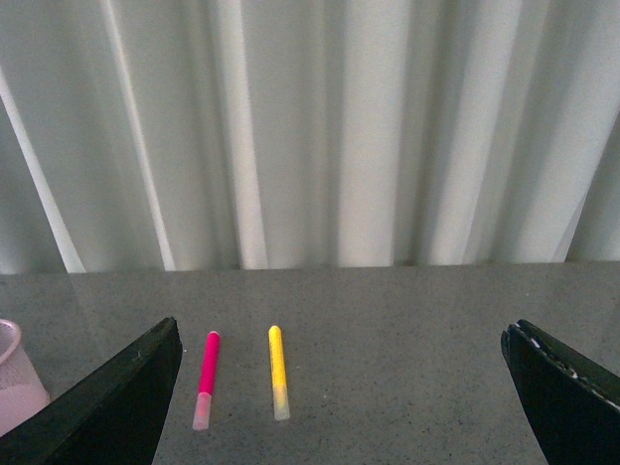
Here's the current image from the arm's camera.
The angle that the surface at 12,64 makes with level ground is 86°.
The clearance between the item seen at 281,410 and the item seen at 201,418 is 6.3cm.
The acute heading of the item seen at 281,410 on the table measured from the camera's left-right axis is 82°.
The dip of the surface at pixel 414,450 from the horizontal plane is 0°.
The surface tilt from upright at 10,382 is 11°.
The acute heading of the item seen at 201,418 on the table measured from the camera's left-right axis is 85°.
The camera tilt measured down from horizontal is 28°.
